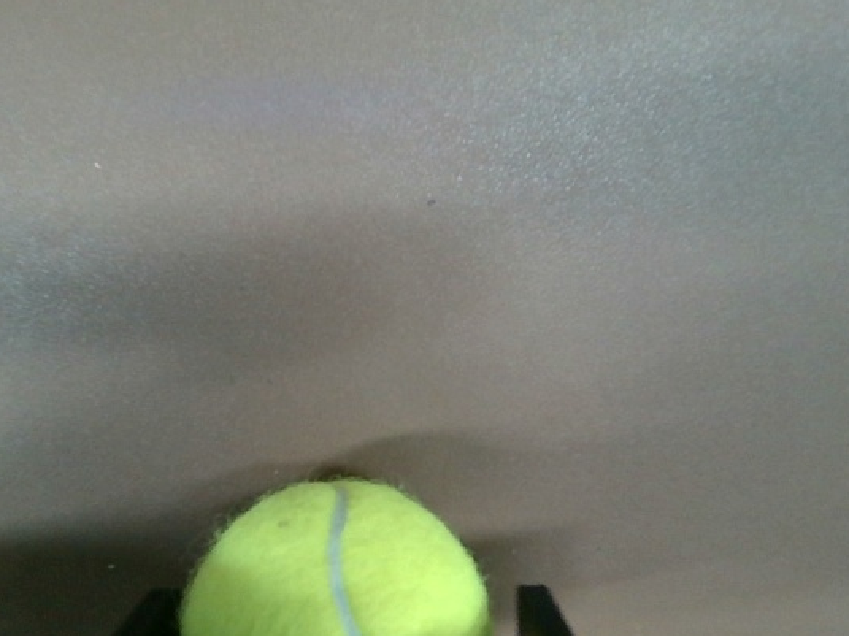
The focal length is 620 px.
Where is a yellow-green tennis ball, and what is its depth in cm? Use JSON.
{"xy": [335, 619], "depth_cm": 11.1}
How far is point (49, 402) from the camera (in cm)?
15.4
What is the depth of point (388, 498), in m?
0.13
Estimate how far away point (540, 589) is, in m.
0.15
